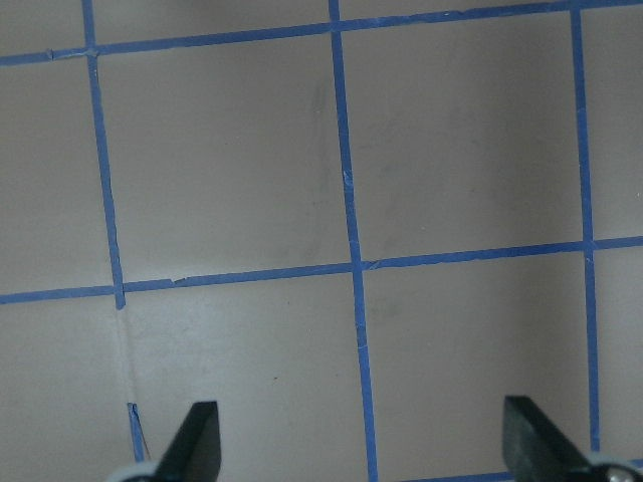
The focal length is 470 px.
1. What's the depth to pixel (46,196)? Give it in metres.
0.475 meters
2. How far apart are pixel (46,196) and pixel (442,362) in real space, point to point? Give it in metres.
0.442 meters
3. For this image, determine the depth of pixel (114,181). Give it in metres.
0.474 meters
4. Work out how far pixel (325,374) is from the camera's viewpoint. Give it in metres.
0.491 meters
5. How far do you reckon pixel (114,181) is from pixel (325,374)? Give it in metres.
0.294 meters
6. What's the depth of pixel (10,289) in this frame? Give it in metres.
0.484 meters
